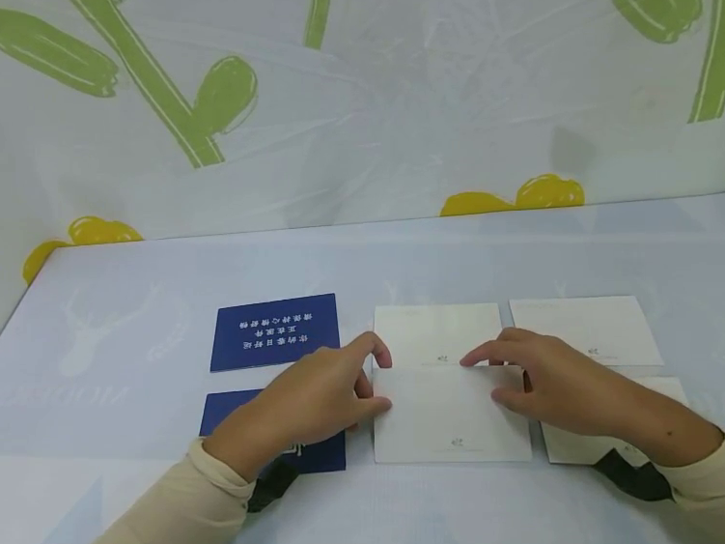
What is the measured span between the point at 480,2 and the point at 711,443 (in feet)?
1.514

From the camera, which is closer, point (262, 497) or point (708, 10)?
point (262, 497)

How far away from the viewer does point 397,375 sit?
442 millimetres

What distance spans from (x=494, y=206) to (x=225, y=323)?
394 mm

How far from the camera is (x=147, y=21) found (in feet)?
1.407

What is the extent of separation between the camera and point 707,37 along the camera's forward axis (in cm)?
47.0

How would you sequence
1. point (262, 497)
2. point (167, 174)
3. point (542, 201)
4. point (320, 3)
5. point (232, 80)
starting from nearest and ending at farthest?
point (262, 497)
point (320, 3)
point (232, 80)
point (167, 174)
point (542, 201)

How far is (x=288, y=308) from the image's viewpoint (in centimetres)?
54.7

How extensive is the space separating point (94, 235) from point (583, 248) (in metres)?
0.657

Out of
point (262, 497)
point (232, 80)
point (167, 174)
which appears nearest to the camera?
point (262, 497)

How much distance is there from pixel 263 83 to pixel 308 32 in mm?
78

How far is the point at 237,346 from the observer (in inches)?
20.39

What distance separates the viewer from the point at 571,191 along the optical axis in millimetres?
614

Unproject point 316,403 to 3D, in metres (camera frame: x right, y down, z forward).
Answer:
(-0.036, 0.115, 0.363)

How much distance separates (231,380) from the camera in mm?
491

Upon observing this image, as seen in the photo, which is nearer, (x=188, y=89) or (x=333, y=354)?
(x=333, y=354)

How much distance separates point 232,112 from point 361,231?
0.231 meters

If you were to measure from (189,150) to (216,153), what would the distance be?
0.103ft

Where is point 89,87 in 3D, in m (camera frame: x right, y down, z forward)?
(-0.289, -0.217, 0.477)

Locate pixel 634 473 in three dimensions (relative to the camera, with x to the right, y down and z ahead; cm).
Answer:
(21.9, 18.1, 36.9)

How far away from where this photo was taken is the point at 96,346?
532 mm

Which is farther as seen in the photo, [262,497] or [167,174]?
[167,174]

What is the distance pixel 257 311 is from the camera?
0.549 metres
